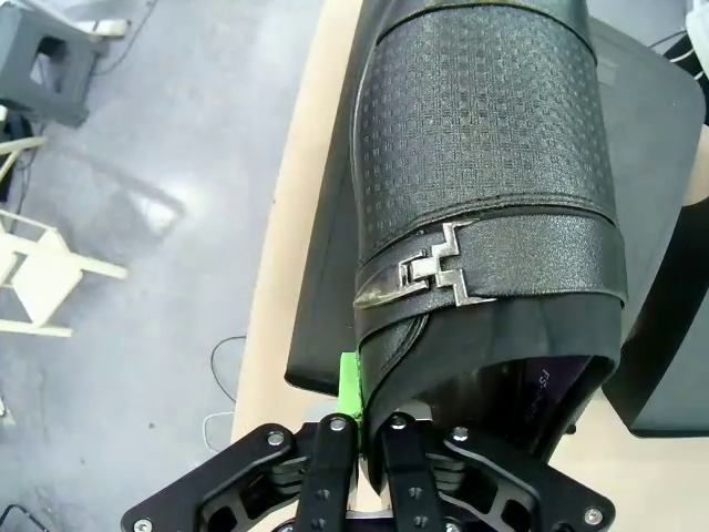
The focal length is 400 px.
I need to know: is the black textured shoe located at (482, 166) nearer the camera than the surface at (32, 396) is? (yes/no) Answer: yes
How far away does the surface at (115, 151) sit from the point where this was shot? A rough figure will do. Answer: 114 cm
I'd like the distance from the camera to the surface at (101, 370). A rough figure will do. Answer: 125 cm
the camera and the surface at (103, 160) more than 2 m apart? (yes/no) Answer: no
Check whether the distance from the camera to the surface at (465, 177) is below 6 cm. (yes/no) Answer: no
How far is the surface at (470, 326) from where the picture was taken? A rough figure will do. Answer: 9 cm
